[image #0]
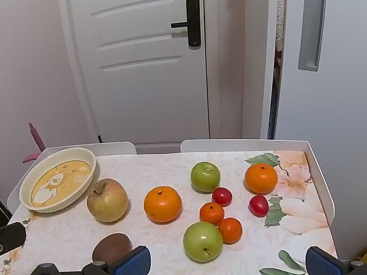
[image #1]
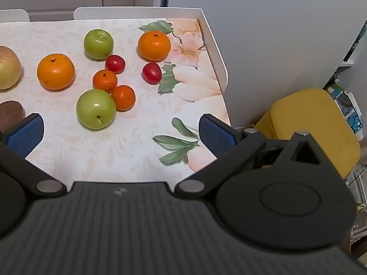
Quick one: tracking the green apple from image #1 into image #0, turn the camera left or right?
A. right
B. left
A

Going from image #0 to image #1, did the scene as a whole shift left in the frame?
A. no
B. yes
B

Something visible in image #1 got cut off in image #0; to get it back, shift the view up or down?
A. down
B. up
A

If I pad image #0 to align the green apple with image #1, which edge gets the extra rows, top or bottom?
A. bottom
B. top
A

